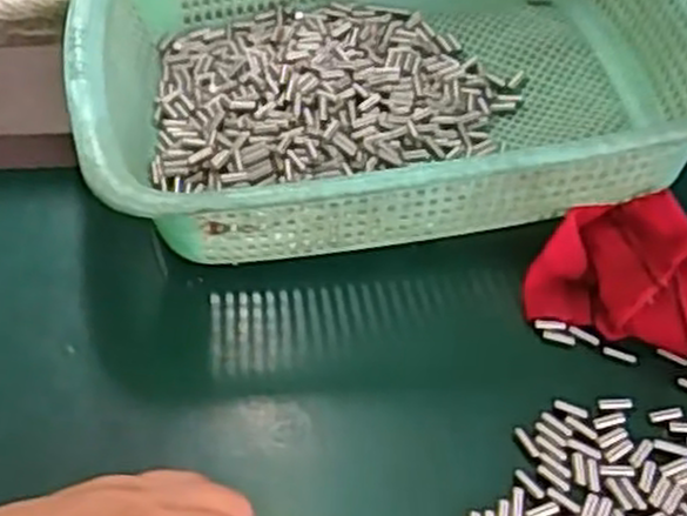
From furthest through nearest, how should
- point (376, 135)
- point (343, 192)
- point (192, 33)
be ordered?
point (192, 33)
point (376, 135)
point (343, 192)

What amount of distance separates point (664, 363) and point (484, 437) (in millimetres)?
86

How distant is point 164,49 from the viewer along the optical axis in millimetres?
505

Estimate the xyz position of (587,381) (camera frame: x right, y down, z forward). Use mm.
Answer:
(100, 51, 394)

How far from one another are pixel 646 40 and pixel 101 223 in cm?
29.2

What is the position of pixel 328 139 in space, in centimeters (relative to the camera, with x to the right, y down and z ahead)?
(-0.8, -5.7, 44.1)

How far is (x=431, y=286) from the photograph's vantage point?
0.433 metres

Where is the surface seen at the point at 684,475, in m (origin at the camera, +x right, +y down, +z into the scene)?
(0.130, 0.083, 0.368)

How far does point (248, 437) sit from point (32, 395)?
9.3cm

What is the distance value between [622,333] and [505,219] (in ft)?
0.228

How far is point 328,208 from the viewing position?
0.389m

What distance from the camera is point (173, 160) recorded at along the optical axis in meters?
0.449

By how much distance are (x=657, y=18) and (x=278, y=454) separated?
0.948 feet

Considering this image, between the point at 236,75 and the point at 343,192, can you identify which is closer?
the point at 343,192

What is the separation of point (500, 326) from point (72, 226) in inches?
8.21

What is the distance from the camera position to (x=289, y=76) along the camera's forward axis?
1.530ft

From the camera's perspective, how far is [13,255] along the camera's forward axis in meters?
0.429

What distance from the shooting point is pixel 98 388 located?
39.1cm

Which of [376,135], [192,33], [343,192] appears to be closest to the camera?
[343,192]

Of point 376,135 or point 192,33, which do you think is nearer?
point 376,135

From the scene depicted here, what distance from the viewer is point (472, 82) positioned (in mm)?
497

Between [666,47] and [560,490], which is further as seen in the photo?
[666,47]

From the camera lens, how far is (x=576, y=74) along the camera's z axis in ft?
1.631
